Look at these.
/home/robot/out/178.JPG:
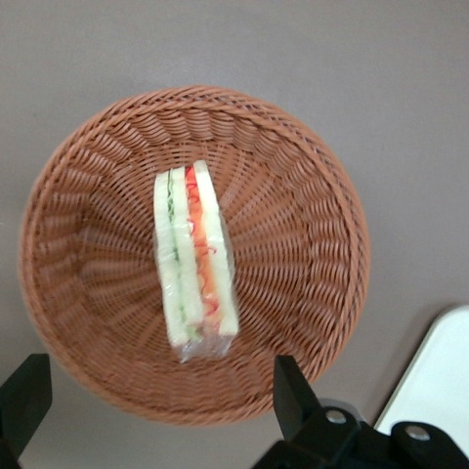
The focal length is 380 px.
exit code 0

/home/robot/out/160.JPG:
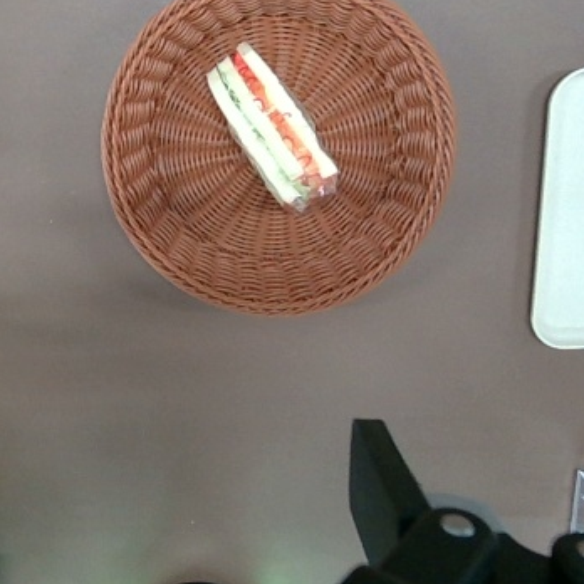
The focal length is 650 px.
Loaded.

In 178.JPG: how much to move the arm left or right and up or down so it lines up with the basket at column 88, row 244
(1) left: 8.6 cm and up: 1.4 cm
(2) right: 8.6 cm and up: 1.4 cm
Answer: 1
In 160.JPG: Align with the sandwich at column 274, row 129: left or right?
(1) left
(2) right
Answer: 2
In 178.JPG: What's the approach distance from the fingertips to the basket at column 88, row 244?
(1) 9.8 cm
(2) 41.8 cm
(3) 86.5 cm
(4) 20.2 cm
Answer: 4
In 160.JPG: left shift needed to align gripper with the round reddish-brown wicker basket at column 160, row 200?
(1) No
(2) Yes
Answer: 2
